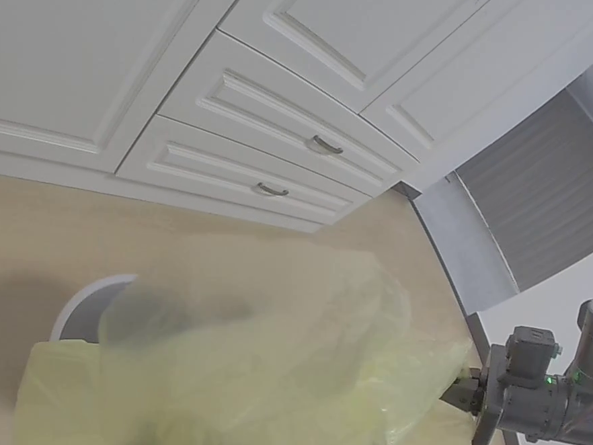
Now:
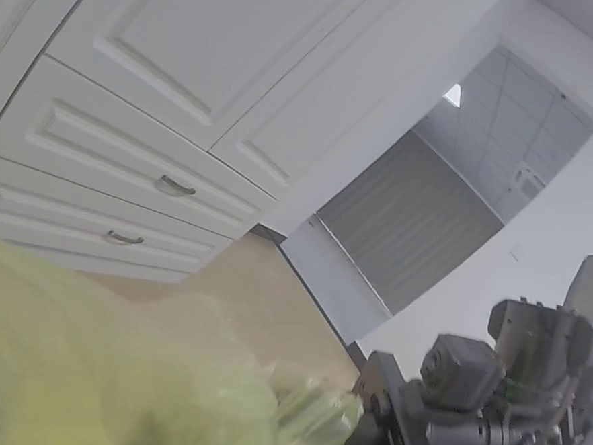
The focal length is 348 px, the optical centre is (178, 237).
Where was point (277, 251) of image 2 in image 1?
[409, 207]
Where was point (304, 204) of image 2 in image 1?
[444, 163]
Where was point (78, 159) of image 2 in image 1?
[241, 120]
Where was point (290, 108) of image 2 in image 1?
[442, 75]
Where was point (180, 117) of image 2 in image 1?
[336, 83]
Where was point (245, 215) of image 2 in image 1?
[386, 174]
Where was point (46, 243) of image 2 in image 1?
[201, 191]
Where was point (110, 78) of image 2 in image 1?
[276, 49]
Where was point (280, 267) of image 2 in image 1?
[411, 223]
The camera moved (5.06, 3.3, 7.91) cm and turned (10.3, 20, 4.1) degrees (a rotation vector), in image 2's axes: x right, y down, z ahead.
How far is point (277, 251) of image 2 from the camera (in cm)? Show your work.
In image 1: (409, 207)
Lens distortion: too large to triangulate
Depth by eye ≈ 253.2 cm
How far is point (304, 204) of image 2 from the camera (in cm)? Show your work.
In image 1: (444, 163)
Lens distortion: too large to triangulate
Depth by eye ≈ 239.8 cm
